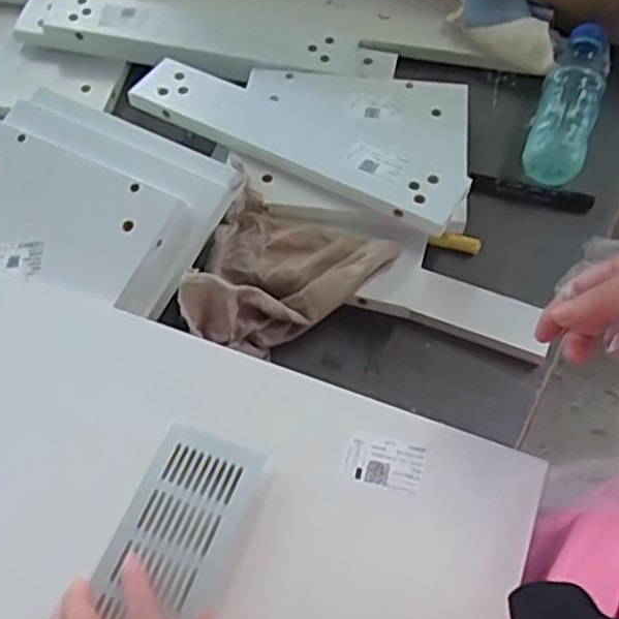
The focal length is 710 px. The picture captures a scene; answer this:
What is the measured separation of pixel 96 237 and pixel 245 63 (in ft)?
0.972

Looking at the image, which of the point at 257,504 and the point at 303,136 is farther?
the point at 303,136

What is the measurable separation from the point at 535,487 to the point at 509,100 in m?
0.481

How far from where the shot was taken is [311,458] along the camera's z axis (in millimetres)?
510

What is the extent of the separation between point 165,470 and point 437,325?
29.2 cm

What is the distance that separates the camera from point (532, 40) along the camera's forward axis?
0.807m

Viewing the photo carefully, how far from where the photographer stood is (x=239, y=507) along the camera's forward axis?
0.493 m

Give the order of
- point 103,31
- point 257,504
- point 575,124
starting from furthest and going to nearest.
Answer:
point 103,31
point 575,124
point 257,504

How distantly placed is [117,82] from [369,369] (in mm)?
448

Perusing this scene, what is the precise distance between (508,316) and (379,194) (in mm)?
165

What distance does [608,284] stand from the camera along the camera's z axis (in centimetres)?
44.4

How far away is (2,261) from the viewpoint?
2.096ft

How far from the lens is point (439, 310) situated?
66.1 cm

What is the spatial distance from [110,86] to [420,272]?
1.436 ft

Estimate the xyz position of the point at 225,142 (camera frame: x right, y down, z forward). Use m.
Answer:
(-0.086, -0.171, 0.722)

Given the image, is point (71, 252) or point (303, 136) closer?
point (71, 252)

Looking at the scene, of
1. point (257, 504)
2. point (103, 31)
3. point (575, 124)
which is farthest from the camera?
point (103, 31)

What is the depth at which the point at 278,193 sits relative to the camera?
2.273ft

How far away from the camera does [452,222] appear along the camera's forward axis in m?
0.675

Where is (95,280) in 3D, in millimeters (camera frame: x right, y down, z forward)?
(-189, -25, 617)

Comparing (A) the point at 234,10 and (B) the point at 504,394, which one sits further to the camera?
(A) the point at 234,10

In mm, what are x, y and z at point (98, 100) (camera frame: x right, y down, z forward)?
(-247, -244, 822)

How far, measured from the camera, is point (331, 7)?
2.829 feet
